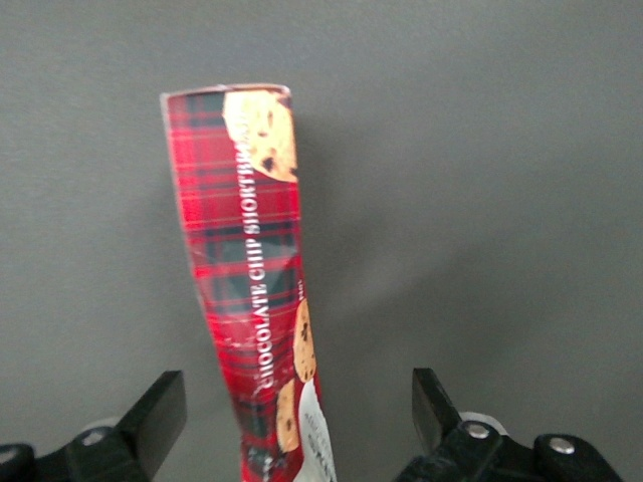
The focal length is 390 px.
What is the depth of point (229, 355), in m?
0.132
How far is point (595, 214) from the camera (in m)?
0.259
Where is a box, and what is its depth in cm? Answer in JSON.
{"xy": [246, 261], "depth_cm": 12.4}
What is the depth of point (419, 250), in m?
0.239
